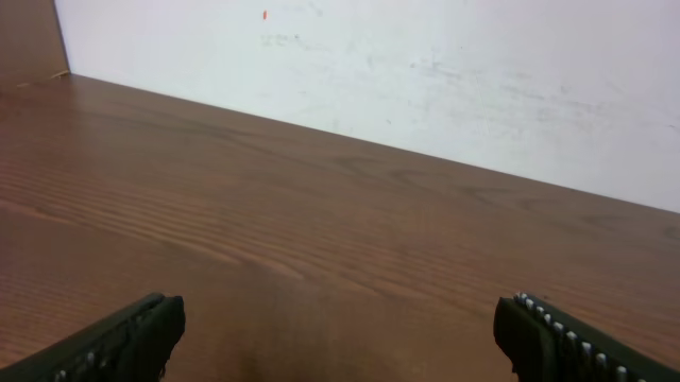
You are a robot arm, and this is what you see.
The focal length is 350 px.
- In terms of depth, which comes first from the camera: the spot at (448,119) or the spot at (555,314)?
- the spot at (555,314)
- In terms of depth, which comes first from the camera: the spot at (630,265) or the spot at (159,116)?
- the spot at (630,265)
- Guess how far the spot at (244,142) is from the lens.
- 514 millimeters
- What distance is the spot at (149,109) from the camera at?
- 545 millimeters
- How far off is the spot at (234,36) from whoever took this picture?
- 539 millimeters
